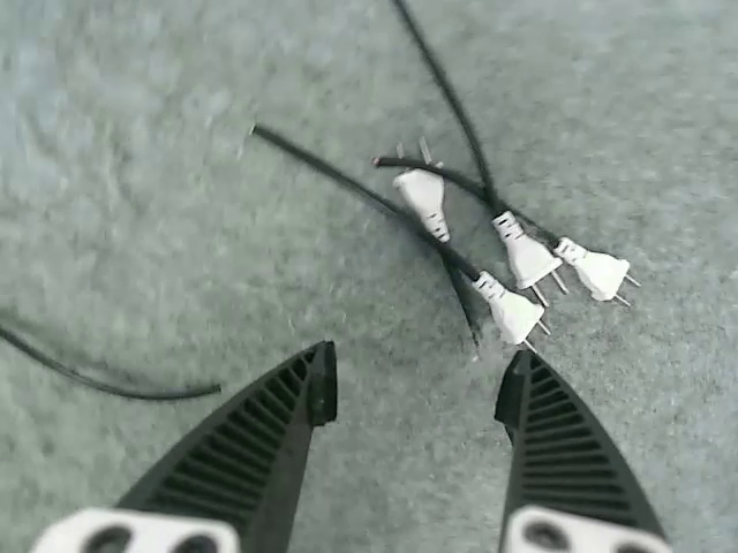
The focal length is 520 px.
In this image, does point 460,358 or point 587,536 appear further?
point 460,358

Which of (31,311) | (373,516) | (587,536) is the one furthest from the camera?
(373,516)

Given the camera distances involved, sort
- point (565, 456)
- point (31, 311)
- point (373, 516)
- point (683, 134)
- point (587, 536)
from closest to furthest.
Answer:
point (587, 536) → point (565, 456) → point (31, 311) → point (373, 516) → point (683, 134)

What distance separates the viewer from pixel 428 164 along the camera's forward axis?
0.885ft

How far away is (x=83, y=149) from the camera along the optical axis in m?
0.23

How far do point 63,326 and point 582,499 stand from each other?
221 mm

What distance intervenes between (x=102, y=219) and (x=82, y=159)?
2.8cm

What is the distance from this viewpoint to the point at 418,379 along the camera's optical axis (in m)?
0.26

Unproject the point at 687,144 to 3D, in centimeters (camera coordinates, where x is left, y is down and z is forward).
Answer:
(-18.6, -8.0, 31.6)

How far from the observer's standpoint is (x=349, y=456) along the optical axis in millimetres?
252

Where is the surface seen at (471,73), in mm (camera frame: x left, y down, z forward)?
(-49, -111, 283)

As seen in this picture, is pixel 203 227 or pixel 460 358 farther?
pixel 460 358

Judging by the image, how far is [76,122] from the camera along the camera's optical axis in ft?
0.76

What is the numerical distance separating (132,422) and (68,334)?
0.05m

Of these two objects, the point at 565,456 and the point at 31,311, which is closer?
the point at 565,456

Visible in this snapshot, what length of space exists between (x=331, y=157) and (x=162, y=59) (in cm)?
8.9

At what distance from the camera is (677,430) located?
0.30 metres

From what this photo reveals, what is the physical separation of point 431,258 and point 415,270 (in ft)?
0.04

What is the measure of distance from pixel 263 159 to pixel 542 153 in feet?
0.50

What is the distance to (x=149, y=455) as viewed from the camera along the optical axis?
0.23 metres

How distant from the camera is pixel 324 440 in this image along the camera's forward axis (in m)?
0.25

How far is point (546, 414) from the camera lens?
105 mm

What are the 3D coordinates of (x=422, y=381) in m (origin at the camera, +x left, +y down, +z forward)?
(-0.022, 0.053, 0.263)
